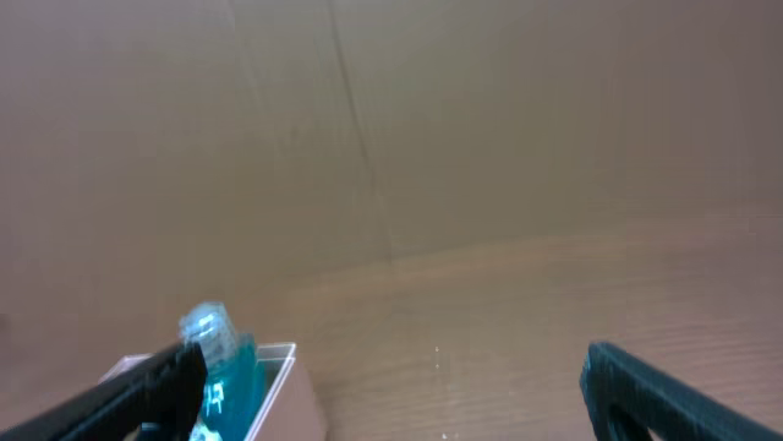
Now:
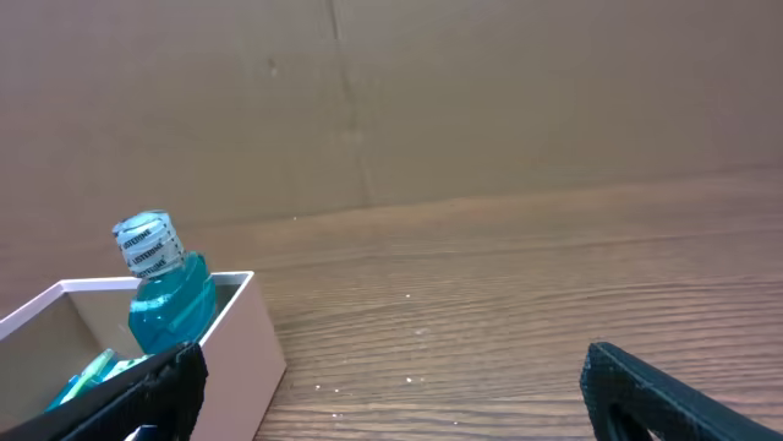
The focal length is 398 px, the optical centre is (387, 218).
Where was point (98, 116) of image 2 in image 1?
[143, 195]
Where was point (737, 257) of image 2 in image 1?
[753, 294]
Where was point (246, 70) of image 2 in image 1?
[272, 144]
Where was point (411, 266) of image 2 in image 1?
[438, 319]
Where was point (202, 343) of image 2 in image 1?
[259, 420]
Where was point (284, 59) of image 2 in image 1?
[306, 132]
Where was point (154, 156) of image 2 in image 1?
[193, 226]
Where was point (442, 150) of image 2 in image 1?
[458, 201]
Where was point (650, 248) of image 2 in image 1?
[666, 288]
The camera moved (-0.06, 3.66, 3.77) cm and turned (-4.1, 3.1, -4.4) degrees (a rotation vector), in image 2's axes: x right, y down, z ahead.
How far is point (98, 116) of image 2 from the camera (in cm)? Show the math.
Match in image 1: (143, 195)
Lens distortion: small
Without the rotation = (143, 195) rotated by (4.1, -3.1, 4.4) degrees = (114, 145)
Disparity in y = 145 − 116 = 29 px
Pixels from centre = 145 − 218 = -73 px
Depth = (focal length × move down − pixels from centre × move ahead) / disparity = (398 × 3.66 − (-73) × 3.77) / 29 = (1456.68 − (-275.21)) / 29 = 1731.89 / 29 = 59.7 cm
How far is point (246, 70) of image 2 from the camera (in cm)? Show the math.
Match in image 1: (272, 144)
Lens distortion: small
Without the rotation = (272, 144) rotated by (4.1, -3.1, 4.4) degrees = (253, 103)
Disparity in y = 103 − 70 = 33 px
Pixels from centre = 103 − 218 = -115 px
Depth = (focal length × move down − pixels from centre × move ahead) / disparity = (398 × 3.66 − (-115) × 3.77) / 33 = (1456.68 − (-433.55)) / 33 = 1890.23 / 33 = 57.3 cm
